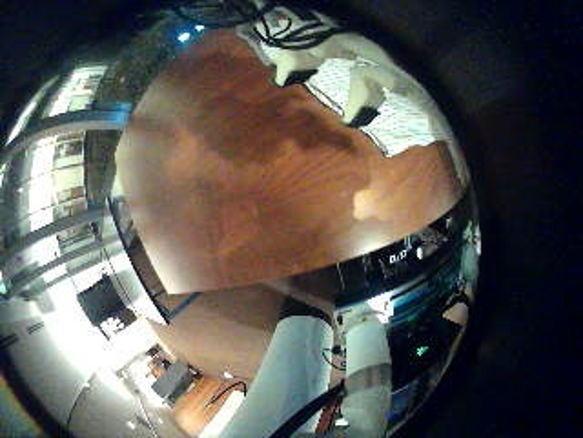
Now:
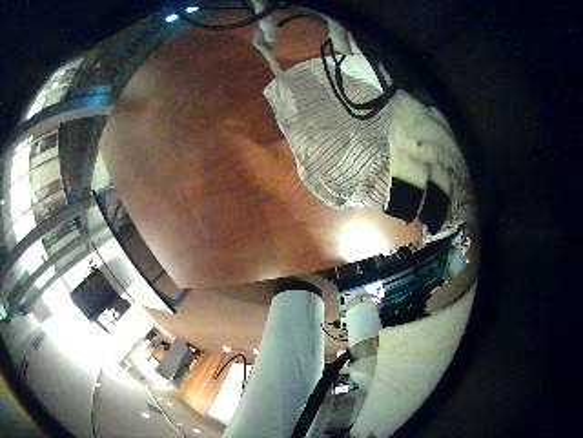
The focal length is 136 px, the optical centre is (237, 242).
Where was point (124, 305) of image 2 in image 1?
[131, 318]
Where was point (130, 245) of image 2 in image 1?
[137, 258]
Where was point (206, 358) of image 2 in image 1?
[206, 383]
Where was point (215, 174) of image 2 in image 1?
[193, 176]
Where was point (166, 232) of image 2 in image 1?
[158, 234]
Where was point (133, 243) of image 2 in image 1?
[145, 257]
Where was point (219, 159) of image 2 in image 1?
[196, 163]
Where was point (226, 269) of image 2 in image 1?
[206, 272]
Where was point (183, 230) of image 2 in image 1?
[170, 232]
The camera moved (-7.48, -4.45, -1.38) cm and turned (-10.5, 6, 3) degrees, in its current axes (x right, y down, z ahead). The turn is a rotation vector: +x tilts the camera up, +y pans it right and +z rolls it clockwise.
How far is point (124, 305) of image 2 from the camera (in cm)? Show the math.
In image 1: (131, 318)
Lens distortion: too large to triangulate
Estimated depth ≈ 417.1 cm
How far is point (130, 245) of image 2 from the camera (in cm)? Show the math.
In image 1: (137, 258)
Lens distortion: too large to triangulate
Estimated depth ≈ 193.1 cm
